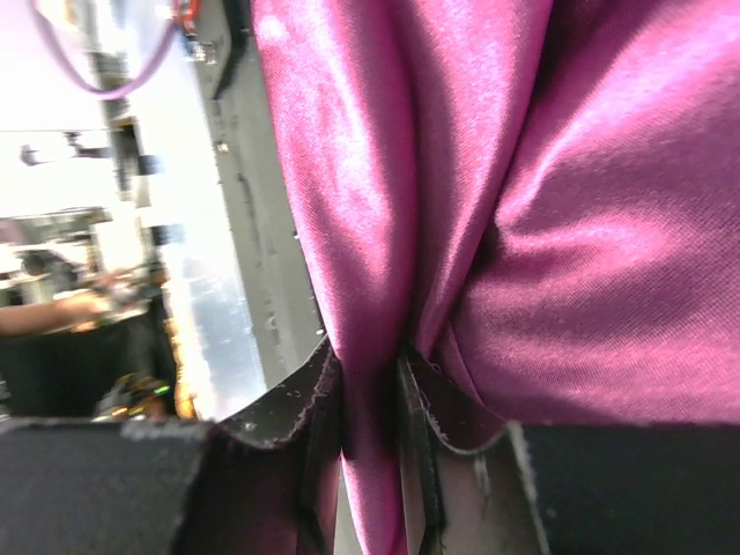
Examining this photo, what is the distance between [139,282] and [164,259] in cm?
24.4

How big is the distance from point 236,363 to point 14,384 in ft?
2.321

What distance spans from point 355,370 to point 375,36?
79mm

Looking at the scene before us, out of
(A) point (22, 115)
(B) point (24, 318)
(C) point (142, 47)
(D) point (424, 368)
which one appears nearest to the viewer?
(D) point (424, 368)

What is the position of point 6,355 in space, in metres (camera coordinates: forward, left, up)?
(0.829, 0.683, -0.135)

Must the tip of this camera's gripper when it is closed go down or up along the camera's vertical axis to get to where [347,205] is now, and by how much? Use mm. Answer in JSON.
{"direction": "up", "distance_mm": 38}

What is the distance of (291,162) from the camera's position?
0.373ft

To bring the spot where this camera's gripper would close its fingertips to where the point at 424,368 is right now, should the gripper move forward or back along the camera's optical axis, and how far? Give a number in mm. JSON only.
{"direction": "back", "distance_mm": 40}

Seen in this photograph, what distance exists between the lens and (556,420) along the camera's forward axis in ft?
0.337

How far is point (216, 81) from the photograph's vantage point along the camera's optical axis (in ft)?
0.888

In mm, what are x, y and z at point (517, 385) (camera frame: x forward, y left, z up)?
(110, -35, -25)

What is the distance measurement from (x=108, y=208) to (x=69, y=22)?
1871 mm

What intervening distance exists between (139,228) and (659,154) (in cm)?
93.9

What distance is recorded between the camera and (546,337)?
102 mm

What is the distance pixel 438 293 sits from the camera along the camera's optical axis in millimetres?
116

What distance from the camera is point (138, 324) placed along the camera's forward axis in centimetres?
100.6

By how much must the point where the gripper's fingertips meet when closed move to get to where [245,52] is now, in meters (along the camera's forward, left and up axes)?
(0.093, 0.068, 0.143)

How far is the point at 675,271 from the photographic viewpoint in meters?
0.078

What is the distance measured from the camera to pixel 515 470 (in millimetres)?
41

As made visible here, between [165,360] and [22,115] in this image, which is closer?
[165,360]

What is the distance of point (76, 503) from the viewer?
3.1 centimetres

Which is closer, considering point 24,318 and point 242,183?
point 242,183

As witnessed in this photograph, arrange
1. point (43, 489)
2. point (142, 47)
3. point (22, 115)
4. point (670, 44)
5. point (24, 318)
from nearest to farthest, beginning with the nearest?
1. point (43, 489)
2. point (670, 44)
3. point (142, 47)
4. point (24, 318)
5. point (22, 115)

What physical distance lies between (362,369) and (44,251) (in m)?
0.943

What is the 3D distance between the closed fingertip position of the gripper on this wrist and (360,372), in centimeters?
3.1

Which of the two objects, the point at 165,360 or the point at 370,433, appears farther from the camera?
the point at 165,360

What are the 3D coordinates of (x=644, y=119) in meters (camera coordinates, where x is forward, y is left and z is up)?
(0.076, -0.046, 0.028)
